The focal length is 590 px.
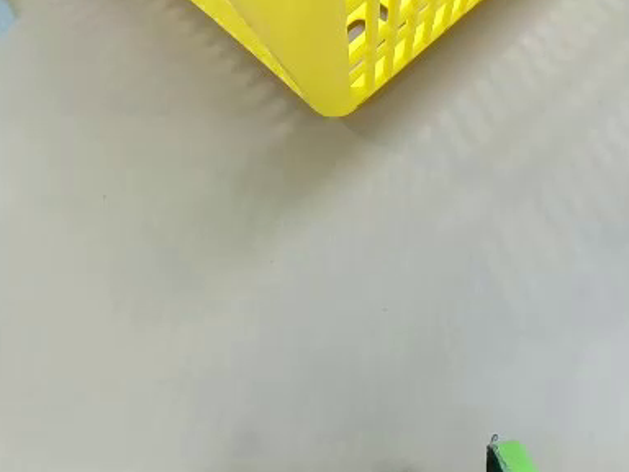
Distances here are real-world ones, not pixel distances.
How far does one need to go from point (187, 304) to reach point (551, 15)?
8.72 inches

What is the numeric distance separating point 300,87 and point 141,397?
151mm

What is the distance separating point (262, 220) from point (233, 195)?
18 millimetres

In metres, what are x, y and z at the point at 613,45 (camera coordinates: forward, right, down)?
(0.255, 0.146, -0.095)

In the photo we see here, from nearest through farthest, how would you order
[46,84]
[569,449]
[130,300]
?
[569,449] < [130,300] < [46,84]

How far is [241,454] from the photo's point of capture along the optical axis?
0.240 meters

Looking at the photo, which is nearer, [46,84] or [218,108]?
[218,108]

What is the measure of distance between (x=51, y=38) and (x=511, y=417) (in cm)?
30.6

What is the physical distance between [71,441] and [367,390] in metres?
0.141

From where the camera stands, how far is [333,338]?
0.805 feet

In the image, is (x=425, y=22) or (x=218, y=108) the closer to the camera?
(x=425, y=22)

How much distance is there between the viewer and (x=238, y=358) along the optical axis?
0.818ft

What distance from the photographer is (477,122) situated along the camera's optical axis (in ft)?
0.840

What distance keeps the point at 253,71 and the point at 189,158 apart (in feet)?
0.171

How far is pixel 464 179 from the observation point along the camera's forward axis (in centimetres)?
25.2

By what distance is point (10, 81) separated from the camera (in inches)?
11.88

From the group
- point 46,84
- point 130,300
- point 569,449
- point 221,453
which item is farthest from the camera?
point 46,84

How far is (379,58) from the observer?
0.771ft

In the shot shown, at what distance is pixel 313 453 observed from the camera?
0.775 ft

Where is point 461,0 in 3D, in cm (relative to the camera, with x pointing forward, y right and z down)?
(24.8, 6.7, -10.6)

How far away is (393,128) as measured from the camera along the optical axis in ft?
0.857

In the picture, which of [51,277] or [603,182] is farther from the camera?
[51,277]

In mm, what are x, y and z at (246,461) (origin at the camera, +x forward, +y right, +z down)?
(239, -28, 96)
